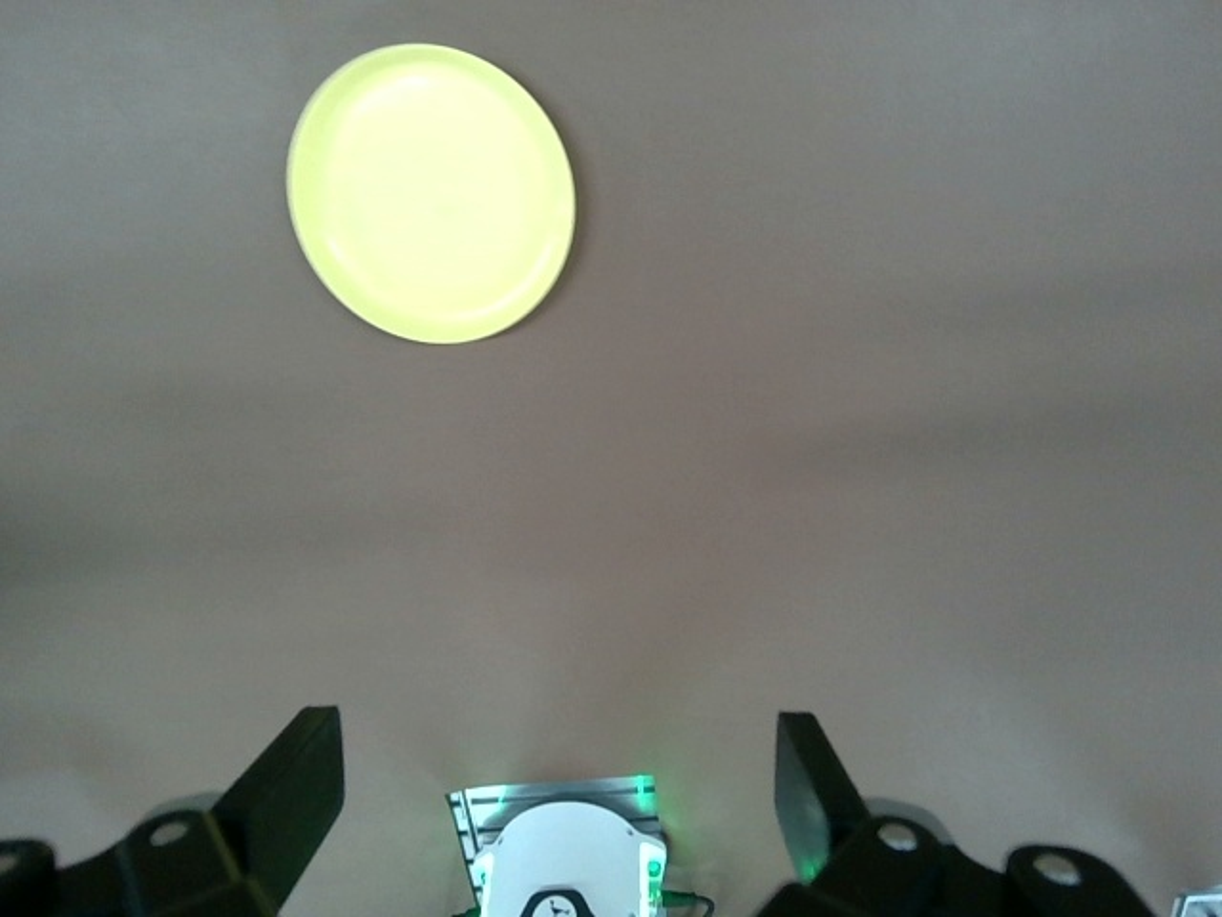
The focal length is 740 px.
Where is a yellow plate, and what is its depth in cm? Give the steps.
Pixel: (430, 176)
Opposite edges: (323, 85), (539, 301)
Span in pixels = √((539 − 323)² + (301 − 85)²) = 305 px
Real span ≈ 18.8 cm
Distance = focal length × real span / span in pixels = 740 × 18.8 / 305 = 45.6 cm
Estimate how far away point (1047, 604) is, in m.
0.617
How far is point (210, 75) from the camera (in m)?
0.467
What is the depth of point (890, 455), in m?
0.565
